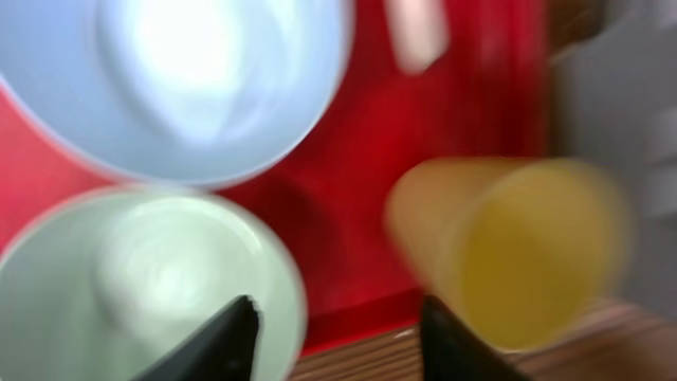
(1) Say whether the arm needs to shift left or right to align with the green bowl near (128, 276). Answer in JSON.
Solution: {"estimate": "left"}
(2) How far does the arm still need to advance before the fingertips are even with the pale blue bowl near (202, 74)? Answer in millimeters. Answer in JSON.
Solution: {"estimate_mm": 99}
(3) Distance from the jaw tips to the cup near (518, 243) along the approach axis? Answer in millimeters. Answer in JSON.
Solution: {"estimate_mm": 55}
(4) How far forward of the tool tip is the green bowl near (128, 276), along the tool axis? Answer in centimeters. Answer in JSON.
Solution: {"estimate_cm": 6.5}
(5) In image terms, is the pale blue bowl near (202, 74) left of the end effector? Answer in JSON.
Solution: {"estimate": true}
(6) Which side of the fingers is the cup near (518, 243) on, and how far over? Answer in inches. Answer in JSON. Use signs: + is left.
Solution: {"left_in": -3.2}
